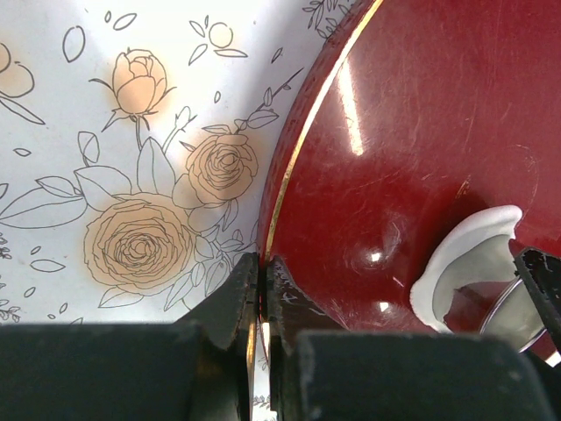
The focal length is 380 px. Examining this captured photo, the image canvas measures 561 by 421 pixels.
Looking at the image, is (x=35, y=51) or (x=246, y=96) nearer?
(x=35, y=51)

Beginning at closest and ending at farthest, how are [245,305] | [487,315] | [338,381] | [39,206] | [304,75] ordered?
[338,381] → [245,305] → [39,206] → [304,75] → [487,315]

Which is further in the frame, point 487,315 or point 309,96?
point 487,315

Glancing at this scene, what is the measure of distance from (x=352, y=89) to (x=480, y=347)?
12.1 centimetres

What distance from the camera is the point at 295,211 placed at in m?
0.150

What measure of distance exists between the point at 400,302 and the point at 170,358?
0.639 feet

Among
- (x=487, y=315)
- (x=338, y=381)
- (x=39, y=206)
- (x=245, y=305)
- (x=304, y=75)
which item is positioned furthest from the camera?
(x=487, y=315)

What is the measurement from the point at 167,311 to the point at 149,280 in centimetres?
1.8

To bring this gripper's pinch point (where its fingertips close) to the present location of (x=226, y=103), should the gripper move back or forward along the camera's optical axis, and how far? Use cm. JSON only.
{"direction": "back", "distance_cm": 2.1}

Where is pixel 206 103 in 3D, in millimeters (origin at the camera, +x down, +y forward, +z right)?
(-36, 124, -25)

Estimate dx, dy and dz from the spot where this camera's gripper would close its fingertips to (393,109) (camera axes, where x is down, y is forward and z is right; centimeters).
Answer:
(-6.0, 0.2, 5.2)

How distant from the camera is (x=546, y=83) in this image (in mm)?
183

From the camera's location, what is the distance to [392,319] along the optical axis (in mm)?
212

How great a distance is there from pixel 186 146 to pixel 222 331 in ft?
0.241

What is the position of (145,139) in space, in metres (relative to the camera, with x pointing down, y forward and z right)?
(-0.023, 0.120, -0.044)

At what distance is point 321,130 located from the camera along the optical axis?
5.54 inches

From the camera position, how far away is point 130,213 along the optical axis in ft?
0.420

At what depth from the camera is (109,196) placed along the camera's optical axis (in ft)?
0.402

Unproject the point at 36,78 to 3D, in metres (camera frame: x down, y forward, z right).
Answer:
(-0.036, 0.101, -0.067)

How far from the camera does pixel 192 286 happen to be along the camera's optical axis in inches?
5.97

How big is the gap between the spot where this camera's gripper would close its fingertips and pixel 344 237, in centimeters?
4.2

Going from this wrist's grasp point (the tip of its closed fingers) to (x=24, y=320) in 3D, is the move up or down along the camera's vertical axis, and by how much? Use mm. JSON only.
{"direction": "down", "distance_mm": 18}

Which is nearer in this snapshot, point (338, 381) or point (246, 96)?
point (338, 381)

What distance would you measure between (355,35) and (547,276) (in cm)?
14.5

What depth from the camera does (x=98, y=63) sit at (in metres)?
0.106

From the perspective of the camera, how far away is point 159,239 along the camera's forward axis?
137 mm

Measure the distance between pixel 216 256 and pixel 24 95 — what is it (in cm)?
8.4
